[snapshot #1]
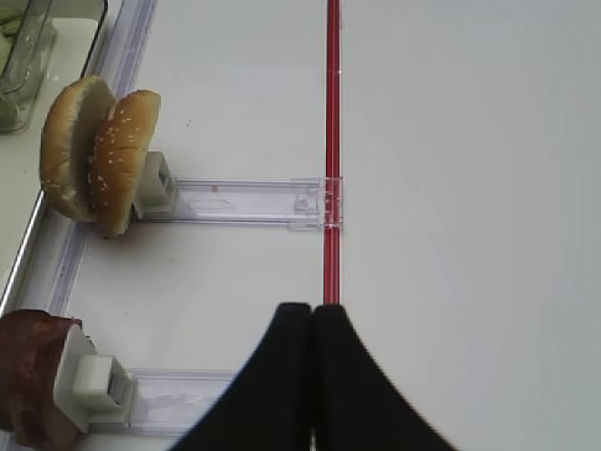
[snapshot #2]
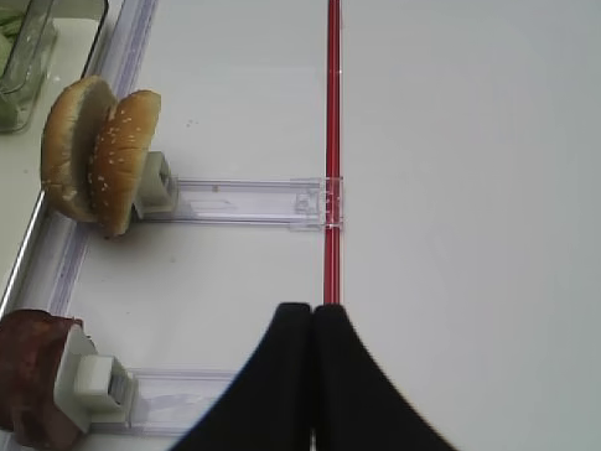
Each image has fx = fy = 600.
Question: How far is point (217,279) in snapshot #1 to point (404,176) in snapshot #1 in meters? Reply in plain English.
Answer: ~0.148 meters

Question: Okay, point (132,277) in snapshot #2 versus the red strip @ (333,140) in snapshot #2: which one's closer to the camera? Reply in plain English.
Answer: Pretty sure it's point (132,277) in snapshot #2.

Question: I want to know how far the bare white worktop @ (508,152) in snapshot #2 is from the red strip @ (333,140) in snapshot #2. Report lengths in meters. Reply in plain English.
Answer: approx 0.127 meters

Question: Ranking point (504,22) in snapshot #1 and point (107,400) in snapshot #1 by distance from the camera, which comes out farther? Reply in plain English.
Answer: Point (504,22) in snapshot #1 is farther.

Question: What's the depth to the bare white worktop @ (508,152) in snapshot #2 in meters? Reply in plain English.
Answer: It's 0.431 meters away.

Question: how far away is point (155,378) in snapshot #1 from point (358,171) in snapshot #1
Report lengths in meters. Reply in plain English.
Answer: About 0.189 meters.

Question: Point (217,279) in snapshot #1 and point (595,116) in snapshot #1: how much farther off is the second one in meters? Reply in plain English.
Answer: About 0.067 meters.

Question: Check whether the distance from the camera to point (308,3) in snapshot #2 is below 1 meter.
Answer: Yes

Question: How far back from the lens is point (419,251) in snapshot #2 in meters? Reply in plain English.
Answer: Somewhere near 0.389 meters.

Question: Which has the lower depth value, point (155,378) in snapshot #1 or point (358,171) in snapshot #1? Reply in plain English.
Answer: Point (155,378) in snapshot #1 is closest.

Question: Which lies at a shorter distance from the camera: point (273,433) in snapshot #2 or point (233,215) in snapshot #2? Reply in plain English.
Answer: Closer: point (273,433) in snapshot #2

